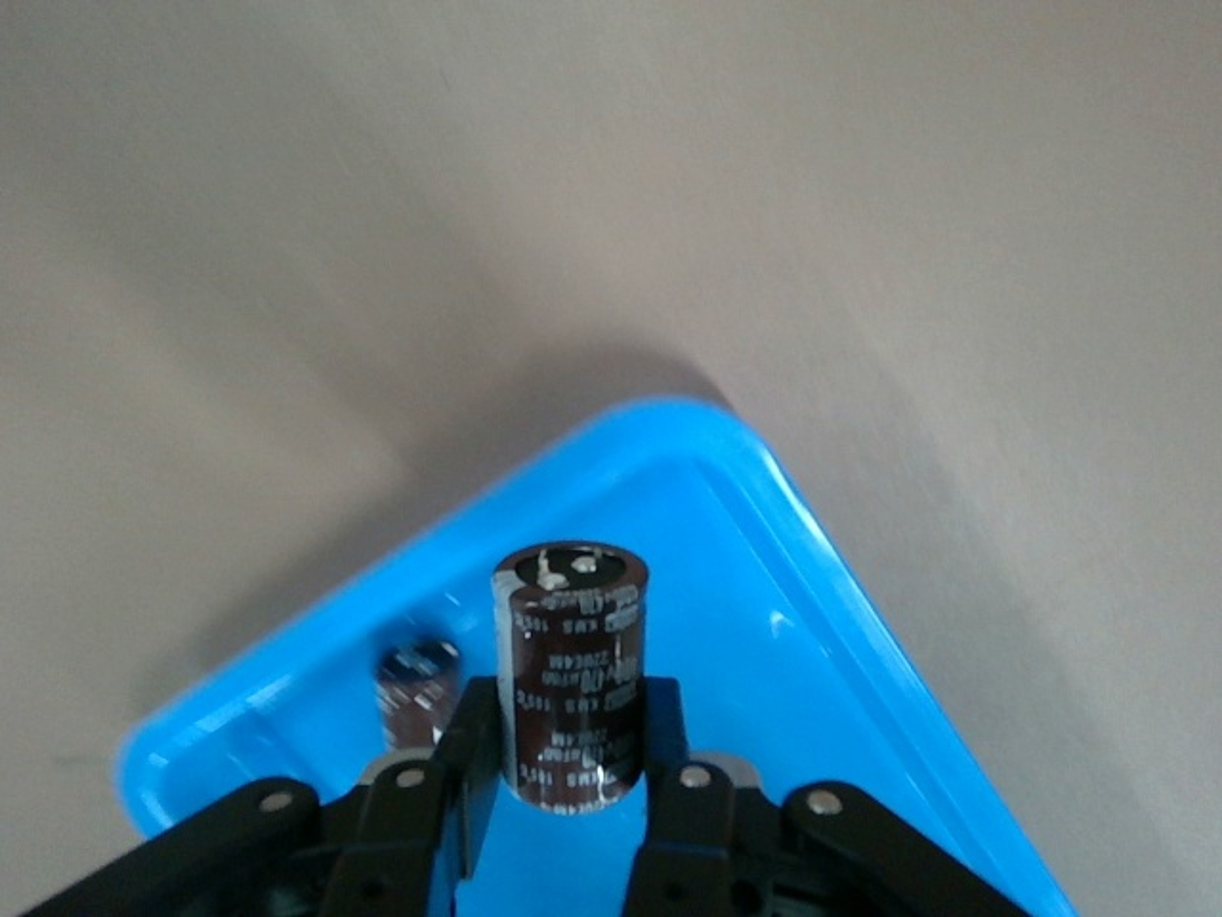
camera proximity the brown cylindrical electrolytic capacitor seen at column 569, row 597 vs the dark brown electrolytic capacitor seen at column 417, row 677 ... brown cylindrical electrolytic capacitor
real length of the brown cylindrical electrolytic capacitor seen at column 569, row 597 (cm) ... 5.2
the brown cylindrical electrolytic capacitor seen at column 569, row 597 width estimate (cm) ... 2.7
